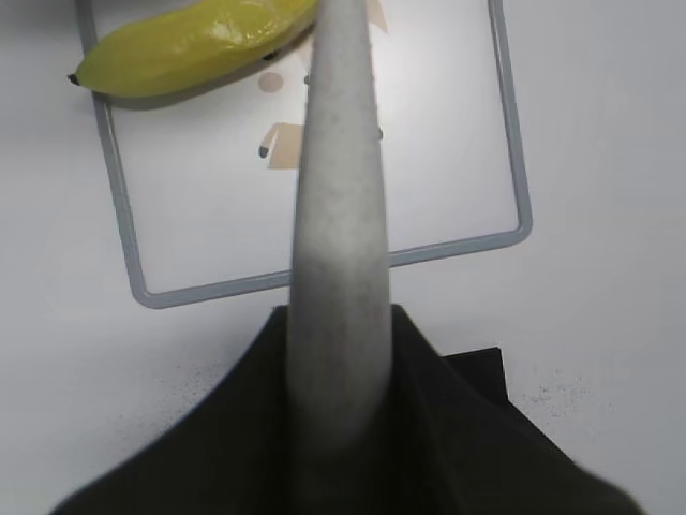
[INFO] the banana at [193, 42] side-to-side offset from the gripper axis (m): 0.066 left
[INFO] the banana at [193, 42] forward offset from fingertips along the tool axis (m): 0.167
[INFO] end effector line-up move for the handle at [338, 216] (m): 0.000 left; 0.039 up
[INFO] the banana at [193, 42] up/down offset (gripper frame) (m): 0.054 up
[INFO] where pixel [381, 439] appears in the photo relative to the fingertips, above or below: below
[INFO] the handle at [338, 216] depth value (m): 0.090
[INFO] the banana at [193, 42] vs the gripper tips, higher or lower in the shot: higher
